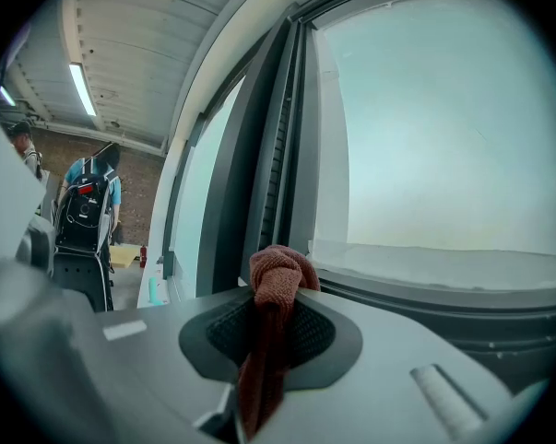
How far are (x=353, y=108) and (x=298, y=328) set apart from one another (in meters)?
0.280

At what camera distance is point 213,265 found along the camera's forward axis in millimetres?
148

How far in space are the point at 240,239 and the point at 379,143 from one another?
212mm

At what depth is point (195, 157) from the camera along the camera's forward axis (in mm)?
1209

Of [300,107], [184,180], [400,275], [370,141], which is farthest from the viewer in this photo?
[184,180]

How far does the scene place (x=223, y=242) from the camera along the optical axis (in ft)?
0.502

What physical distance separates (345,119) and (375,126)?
0.173 ft

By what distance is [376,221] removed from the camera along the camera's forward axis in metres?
0.137

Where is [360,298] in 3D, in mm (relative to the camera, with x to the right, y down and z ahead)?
(62, 58, 89)

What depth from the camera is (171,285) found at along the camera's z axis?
122.4 cm

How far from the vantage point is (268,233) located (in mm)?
151

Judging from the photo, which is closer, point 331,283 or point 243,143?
point 331,283

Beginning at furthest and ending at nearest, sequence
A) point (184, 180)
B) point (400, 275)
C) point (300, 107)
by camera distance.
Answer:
1. point (184, 180)
2. point (300, 107)
3. point (400, 275)

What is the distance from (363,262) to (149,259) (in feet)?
9.707

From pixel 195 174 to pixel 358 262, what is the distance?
117.5cm

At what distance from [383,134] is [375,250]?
14.6 centimetres

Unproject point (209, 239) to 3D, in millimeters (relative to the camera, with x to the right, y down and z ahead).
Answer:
(-87, 23, 166)

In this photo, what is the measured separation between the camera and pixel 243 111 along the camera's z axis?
6.39 inches

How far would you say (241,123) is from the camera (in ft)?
0.523

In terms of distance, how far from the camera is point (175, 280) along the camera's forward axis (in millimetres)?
1245

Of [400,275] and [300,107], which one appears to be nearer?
[400,275]

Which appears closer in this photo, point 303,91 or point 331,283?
point 331,283

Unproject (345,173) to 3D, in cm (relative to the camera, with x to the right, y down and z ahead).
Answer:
(9.0, -6.5, 17.1)
